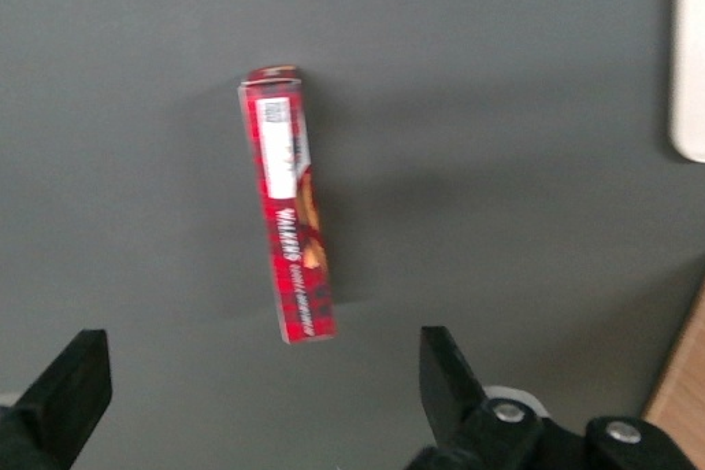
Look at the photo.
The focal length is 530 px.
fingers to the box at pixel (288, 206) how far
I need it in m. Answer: approx. 0.225 meters
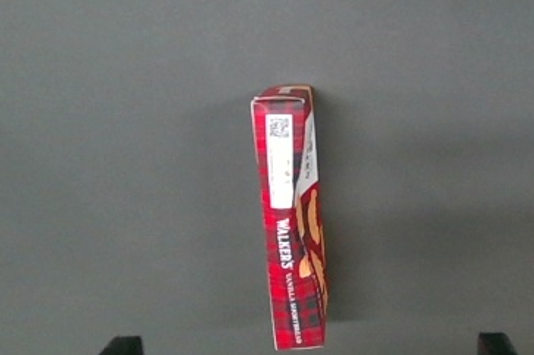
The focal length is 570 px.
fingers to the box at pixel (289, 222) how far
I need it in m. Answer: approx. 0.279 meters
